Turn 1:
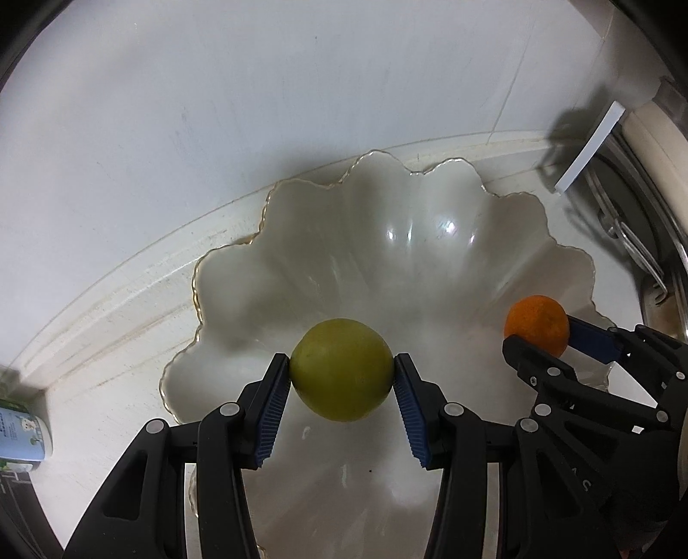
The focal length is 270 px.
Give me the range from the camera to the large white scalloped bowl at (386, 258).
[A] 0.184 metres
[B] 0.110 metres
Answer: [A]
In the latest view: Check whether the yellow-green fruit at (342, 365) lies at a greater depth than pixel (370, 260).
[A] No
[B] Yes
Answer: [A]
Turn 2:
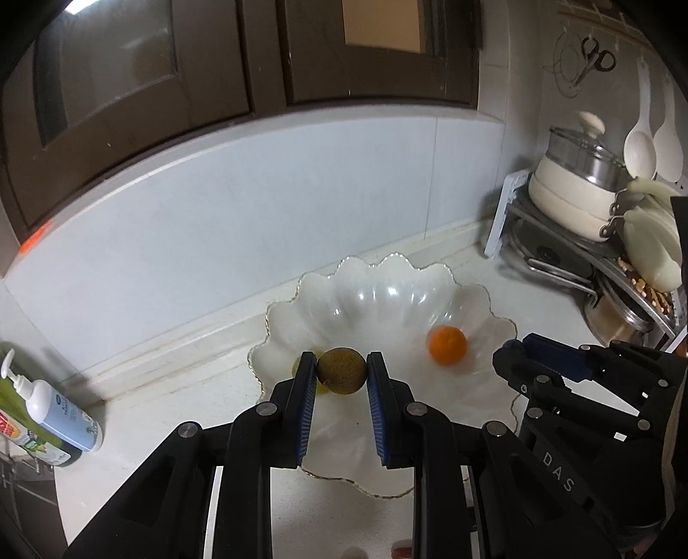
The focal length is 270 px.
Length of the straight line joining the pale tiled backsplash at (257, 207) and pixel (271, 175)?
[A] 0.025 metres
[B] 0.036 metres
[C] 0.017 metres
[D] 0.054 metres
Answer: [B]
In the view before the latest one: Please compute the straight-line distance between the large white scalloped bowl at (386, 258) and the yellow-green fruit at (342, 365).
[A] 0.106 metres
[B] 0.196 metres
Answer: [A]
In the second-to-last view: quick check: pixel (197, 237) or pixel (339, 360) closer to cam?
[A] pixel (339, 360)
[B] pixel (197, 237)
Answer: [A]
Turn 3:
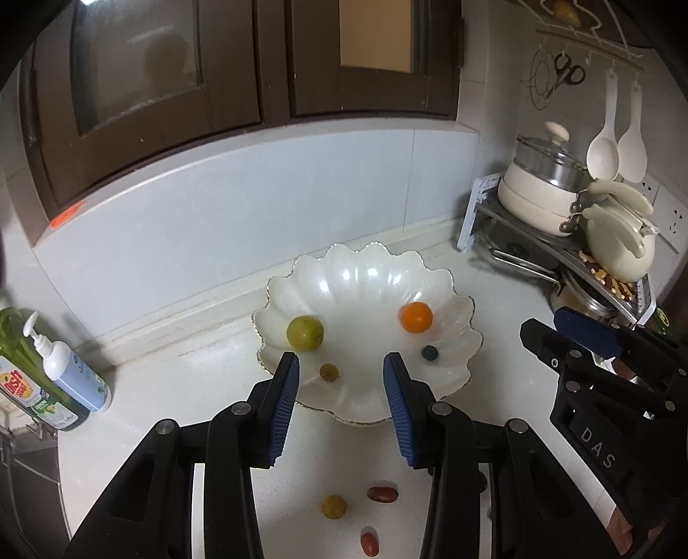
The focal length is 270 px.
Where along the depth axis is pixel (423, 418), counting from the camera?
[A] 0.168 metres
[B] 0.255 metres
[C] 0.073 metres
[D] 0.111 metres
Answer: [C]
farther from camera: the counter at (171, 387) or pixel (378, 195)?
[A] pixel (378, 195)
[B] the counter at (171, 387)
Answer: [A]
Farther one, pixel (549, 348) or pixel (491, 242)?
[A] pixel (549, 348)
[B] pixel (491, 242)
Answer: [B]
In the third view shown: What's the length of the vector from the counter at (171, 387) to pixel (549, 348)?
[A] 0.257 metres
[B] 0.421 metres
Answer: [B]
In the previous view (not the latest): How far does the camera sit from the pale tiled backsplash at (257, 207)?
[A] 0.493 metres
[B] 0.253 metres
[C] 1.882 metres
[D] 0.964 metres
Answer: [B]
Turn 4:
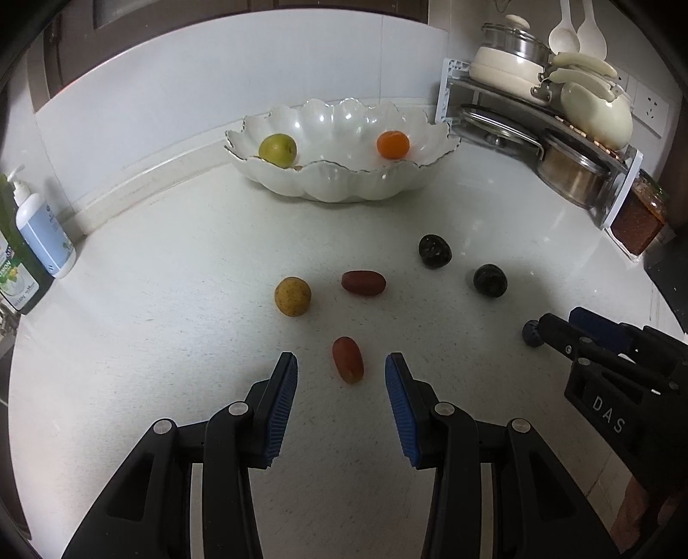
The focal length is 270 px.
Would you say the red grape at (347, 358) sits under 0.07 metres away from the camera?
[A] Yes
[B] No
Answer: [B]
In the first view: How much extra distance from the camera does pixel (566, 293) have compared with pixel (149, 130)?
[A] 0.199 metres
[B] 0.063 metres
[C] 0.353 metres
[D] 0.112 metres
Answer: [B]
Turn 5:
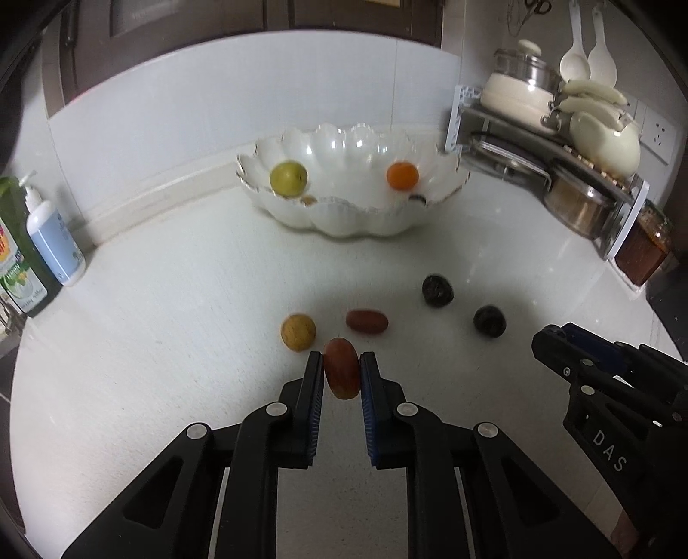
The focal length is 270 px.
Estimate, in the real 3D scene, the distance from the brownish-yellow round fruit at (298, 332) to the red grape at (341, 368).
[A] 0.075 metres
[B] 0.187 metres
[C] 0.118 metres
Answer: [A]
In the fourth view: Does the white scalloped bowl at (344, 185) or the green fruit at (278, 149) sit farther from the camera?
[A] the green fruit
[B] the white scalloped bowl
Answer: [A]
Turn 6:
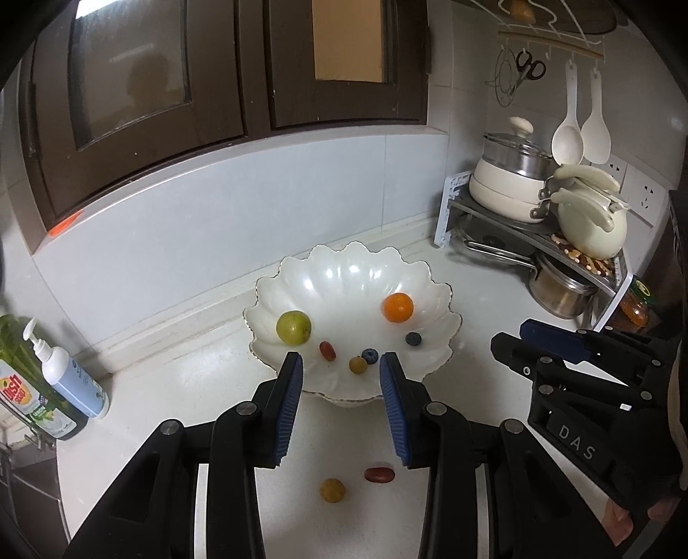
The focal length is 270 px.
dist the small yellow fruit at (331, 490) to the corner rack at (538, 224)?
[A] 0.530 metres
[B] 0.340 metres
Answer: [A]
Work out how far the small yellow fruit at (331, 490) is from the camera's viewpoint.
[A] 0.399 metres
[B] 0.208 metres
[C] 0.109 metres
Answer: [B]
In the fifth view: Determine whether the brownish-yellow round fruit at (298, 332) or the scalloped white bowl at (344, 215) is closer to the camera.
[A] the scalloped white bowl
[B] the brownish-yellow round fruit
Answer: [B]
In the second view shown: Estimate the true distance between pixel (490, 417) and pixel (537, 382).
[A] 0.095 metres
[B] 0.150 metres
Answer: [B]
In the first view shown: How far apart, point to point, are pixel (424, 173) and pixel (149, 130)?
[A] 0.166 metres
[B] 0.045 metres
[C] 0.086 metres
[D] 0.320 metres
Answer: [A]
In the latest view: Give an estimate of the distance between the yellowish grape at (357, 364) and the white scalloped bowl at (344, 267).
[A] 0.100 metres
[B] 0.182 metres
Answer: [B]
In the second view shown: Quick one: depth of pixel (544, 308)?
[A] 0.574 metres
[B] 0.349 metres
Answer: [B]
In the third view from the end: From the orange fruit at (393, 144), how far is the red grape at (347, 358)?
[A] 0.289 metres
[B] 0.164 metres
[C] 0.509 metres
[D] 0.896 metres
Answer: [A]
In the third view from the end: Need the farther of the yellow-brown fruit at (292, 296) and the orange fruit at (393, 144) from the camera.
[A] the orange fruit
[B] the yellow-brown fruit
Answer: [A]
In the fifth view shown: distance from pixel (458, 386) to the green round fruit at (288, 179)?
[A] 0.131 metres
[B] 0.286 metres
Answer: [B]
